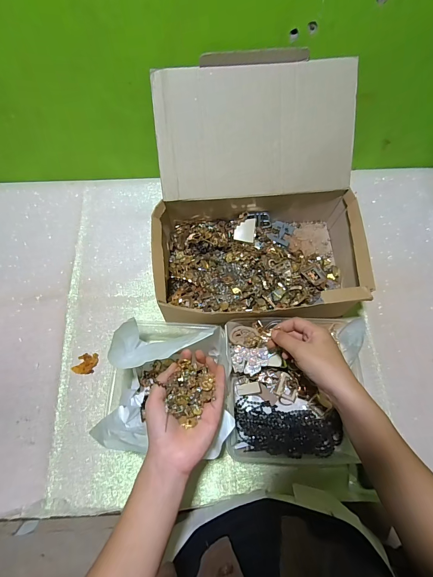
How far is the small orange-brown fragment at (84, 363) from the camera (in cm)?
50.8
